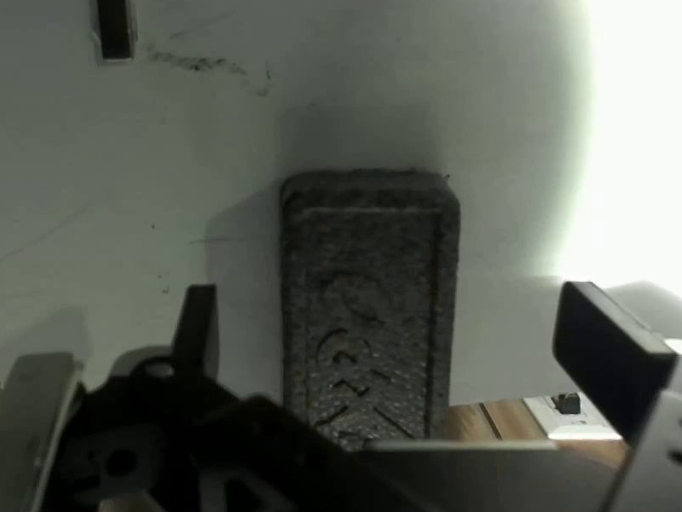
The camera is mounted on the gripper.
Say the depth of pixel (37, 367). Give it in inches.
4.2 inches, roughly.

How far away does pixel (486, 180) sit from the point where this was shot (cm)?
Its depth is about 20.3 centimetres.

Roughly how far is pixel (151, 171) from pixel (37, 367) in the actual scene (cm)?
They're about 10.5 centimetres apart.

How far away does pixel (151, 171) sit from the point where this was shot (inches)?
Depth: 7.9 inches.

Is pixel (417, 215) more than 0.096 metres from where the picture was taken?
yes

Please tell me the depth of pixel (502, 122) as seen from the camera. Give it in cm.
Close to 19.8 centimetres.

